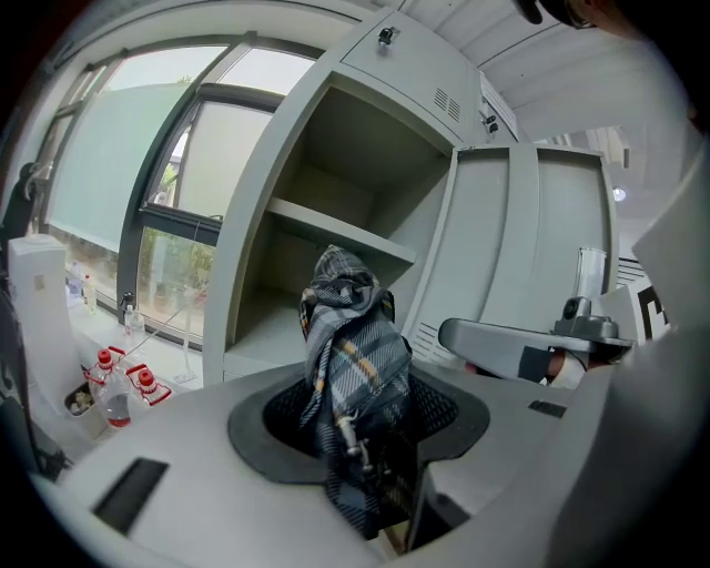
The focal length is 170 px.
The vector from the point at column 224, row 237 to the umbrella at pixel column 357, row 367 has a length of 7.3 inches.
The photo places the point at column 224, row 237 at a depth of 6.0 inches.
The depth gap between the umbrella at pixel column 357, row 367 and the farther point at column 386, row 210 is 15.8 inches.
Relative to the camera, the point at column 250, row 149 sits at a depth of 28.9 inches.
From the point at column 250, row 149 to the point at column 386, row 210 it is 37.4 inches.
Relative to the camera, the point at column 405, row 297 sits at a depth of 11.8 inches.
